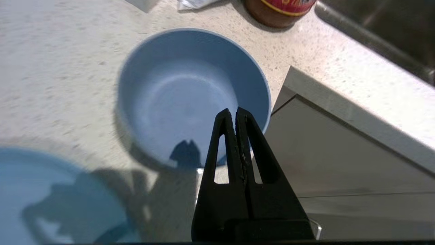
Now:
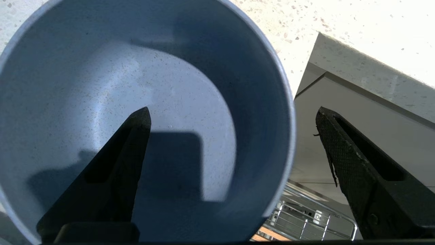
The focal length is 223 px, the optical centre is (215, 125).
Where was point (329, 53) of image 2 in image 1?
[297, 80]
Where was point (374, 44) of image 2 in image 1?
[326, 76]
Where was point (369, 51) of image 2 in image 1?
[323, 81]
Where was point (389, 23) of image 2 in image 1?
[336, 64]
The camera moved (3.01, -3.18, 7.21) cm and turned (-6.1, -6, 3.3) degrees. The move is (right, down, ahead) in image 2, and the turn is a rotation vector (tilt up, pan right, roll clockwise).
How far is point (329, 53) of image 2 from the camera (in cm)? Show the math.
In image 1: (297, 80)
Lens distortion: small
With the camera's turn undone = (297, 80) rotated by (6.1, 6, -3.3) degrees = (324, 46)
Parallax in y = 46 - 53 = -7 px, too small to triangulate
Depth ≈ 20.4 cm
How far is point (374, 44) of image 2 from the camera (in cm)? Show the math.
In image 1: (326, 76)
Lens distortion: small
With the camera's turn undone = (326, 76) rotated by (6.1, 6, -3.3) degrees = (357, 39)
Parallax in x = 357 - 374 = -17 px
Pixels from centre = 357 - 215 = 142 px
Depth = (focal length × move right - pixels from centre × move ahead) / parallax = (223 × 3.01 - 142 × 7.21) / (-17) = (671.23 - 1023.82) / (-17) = -352.59 / (-17) = 20.7 cm
